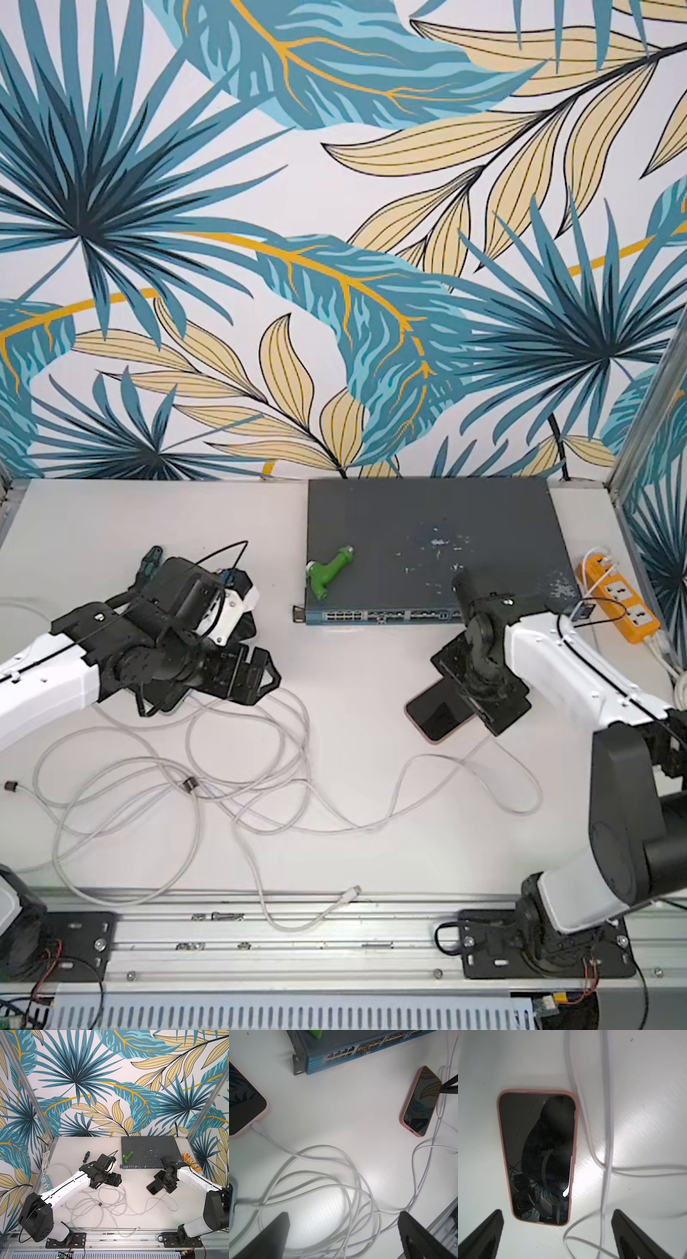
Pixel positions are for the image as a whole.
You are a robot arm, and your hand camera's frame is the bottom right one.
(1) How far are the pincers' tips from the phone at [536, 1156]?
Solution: About 0.061 m.
